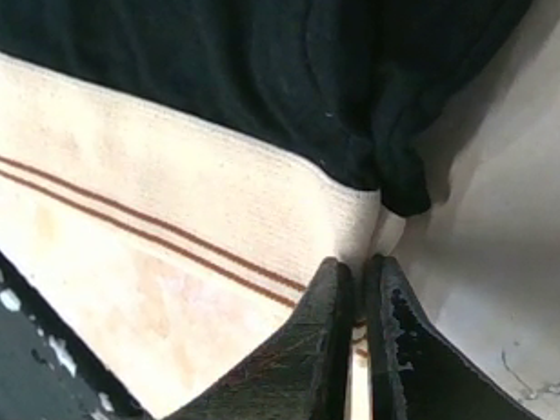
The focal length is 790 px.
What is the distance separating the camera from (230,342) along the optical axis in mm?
202

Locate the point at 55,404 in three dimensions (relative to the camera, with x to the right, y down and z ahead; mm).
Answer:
(-73, 64, 275)

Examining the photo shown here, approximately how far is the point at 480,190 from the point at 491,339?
0.029 metres

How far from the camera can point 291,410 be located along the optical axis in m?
0.081

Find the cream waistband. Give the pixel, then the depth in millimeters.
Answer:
(160,188), 202 millimeters

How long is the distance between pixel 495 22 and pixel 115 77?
107 millimetres

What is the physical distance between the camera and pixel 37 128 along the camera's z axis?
0.774ft

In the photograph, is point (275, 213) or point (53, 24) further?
point (53, 24)

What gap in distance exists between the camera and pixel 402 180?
14.3 centimetres

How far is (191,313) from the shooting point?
0.691 ft

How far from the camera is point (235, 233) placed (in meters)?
0.187

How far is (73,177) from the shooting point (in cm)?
23.1

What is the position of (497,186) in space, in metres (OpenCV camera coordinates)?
(0.039, -0.004, 0.136)

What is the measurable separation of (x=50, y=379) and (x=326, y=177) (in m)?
0.156

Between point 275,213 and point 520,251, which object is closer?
point 520,251

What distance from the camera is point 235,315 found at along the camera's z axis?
19.8cm

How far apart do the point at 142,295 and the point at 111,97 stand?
0.056 metres

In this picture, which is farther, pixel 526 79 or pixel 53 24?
pixel 53 24
